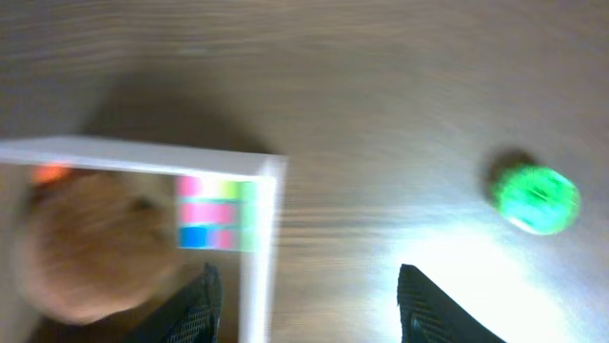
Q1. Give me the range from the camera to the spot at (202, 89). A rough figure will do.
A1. 10 inches

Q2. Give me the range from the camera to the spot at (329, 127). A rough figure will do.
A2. 10 inches

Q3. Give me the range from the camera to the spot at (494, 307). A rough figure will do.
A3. 11 inches

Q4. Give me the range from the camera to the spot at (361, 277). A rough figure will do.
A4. 11 inches

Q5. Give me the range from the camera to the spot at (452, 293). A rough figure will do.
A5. 11 inches

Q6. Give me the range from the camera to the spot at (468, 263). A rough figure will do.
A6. 11 inches

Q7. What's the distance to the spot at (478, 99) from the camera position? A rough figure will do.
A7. 10 inches

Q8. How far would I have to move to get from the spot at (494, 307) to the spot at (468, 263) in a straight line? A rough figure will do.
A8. 2 inches

